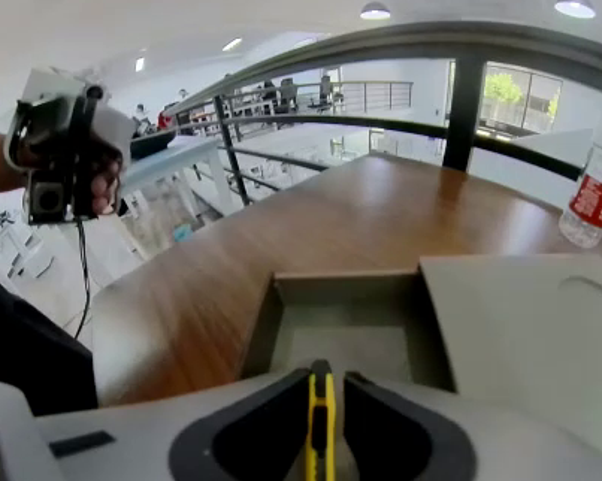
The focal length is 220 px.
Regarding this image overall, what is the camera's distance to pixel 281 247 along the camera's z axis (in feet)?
0.861

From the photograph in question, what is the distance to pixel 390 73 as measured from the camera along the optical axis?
19.178 feet

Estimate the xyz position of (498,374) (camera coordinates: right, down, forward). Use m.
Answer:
(0.089, 0.060, 0.069)

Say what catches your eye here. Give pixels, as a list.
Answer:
- slim yellow utility knife [320,459]

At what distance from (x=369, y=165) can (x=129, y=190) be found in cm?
95.8

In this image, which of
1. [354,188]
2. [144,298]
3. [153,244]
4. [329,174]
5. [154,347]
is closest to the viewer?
[154,347]

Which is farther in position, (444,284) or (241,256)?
(241,256)

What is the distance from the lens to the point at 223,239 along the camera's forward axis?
0.298 meters

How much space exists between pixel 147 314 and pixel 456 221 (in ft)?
1.235

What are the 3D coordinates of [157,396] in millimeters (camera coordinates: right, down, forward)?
(-118, 119, 142)

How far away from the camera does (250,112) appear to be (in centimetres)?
485.2

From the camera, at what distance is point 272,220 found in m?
0.314

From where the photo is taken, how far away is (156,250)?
1992mm

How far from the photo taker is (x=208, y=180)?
287.1 centimetres

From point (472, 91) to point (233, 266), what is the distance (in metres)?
0.541

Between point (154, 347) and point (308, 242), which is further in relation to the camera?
point (308, 242)

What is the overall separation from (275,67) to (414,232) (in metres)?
0.824

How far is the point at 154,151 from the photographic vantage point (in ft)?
3.789
